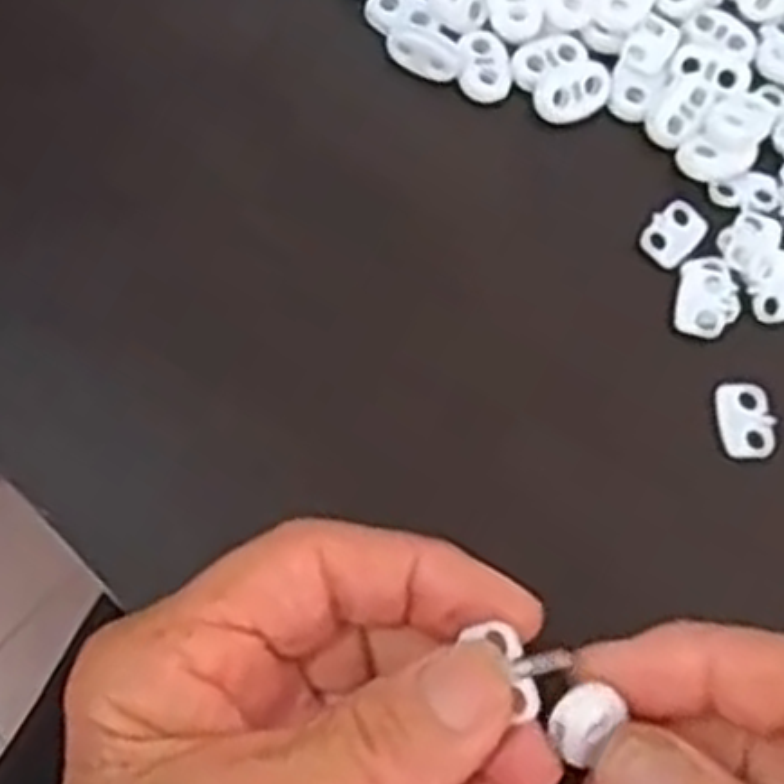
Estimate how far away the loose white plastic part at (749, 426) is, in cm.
32.0
